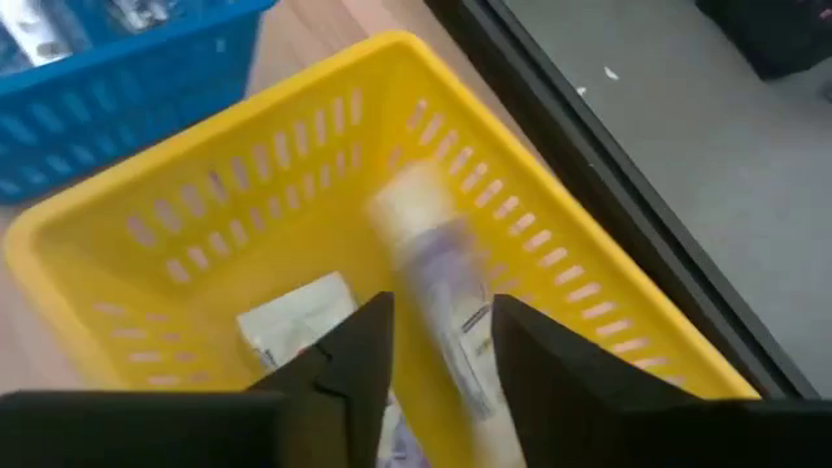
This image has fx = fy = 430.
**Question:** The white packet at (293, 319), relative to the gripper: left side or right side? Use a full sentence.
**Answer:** To line up with the white packet at (293, 319), the gripper must shift left.

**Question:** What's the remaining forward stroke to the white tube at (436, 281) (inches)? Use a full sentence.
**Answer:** The fingertips would come level with the white tube at (436, 281) after a forward move of 1.3 in.

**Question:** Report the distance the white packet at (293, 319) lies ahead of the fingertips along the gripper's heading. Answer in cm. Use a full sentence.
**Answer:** Only counting the approach direction, the white packet at (293, 319) is forward of the fingertip plane by 1.4 cm.

